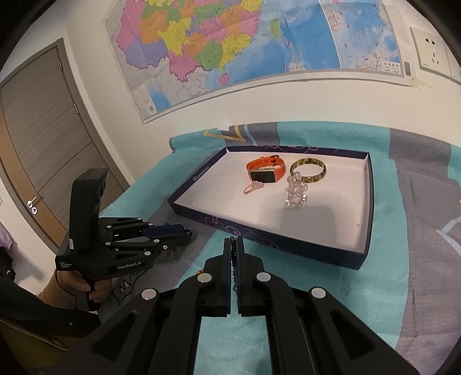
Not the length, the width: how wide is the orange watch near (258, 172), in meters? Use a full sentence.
Edge to edge, the orange watch near (258, 172) spans 0.062 meters.
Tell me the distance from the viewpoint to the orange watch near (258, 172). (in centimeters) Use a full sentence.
From the lens, the orange watch near (258, 172) is about 27.9 centimeters away.
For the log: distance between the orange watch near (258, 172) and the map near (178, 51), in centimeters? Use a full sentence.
The orange watch near (258, 172) and the map near (178, 51) sit about 43.3 centimeters from each other.
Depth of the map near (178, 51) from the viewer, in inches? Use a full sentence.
The map near (178, 51) is at a depth of 14.0 inches.
